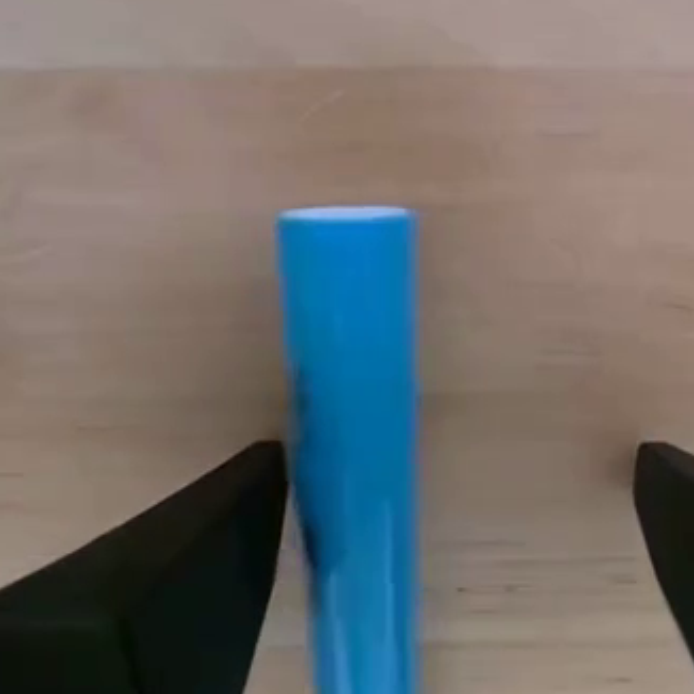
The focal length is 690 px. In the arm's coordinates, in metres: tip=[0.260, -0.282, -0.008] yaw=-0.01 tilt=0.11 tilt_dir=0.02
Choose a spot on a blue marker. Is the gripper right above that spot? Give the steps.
Blue marker: at (348, 439)
Where the gripper would land: (457, 454)
Gap right in the picture ≈ -0.018 m
Gap up in the picture ≈ 0.011 m
Picture right, in the arm's axes = (cos(yaw), sin(yaw)) = (cos(-0.01), sin(-0.01)) = (1.000, -0.010)
Picture up, in the arm's axes = (-sin(yaw), cos(yaw)) = (0.010, 1.000)
Move = gap right × picture right + gap up × picture up = -0.018 × (1.000, -0.010) + 0.011 × (0.010, 1.000) = (-0.018, 0.011) m
Goal = tip + move = (0.260, -0.282) + (-0.018, 0.011) = (0.242, -0.271) m
Distance to move = √((-0.018)² + 0.011²) = 0.021 m
Lined up (within 0.02 m)? 0.021 ≥ 0.02, so no
